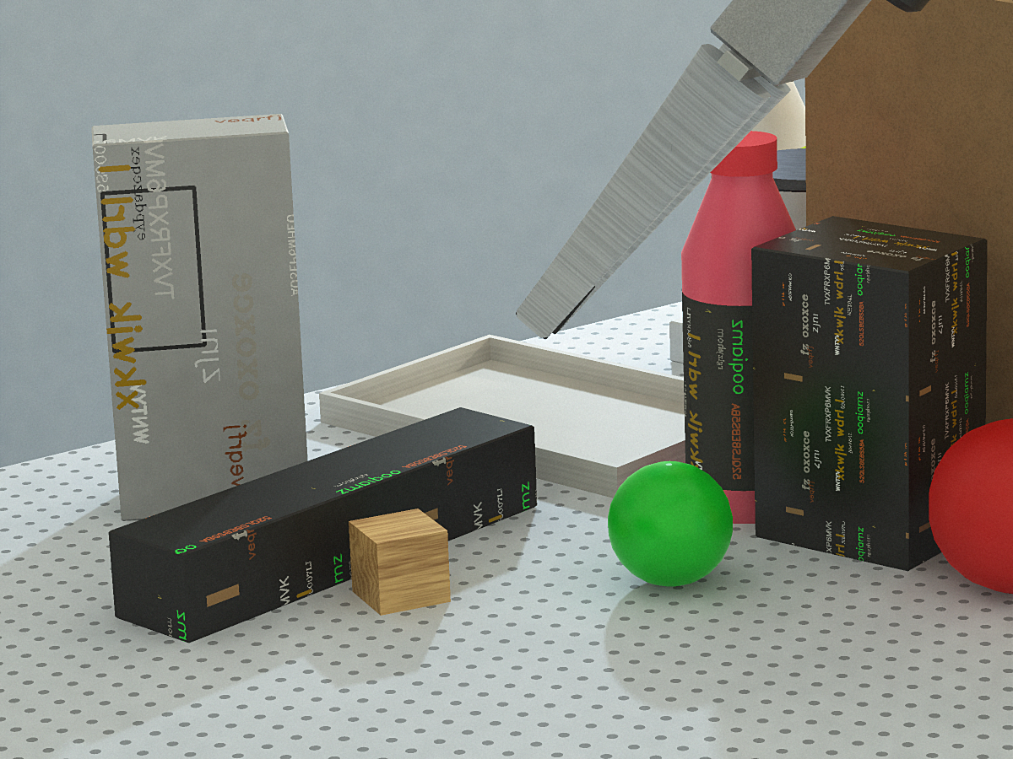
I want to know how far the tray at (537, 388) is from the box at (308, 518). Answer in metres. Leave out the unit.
0.28
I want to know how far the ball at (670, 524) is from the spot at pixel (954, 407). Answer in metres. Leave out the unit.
0.13
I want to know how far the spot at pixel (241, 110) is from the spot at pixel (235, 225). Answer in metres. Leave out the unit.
2.42
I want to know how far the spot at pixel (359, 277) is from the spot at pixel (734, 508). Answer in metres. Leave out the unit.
2.49
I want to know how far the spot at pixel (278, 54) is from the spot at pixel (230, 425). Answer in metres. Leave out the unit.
2.39
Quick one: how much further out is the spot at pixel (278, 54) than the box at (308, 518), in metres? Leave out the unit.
2.45
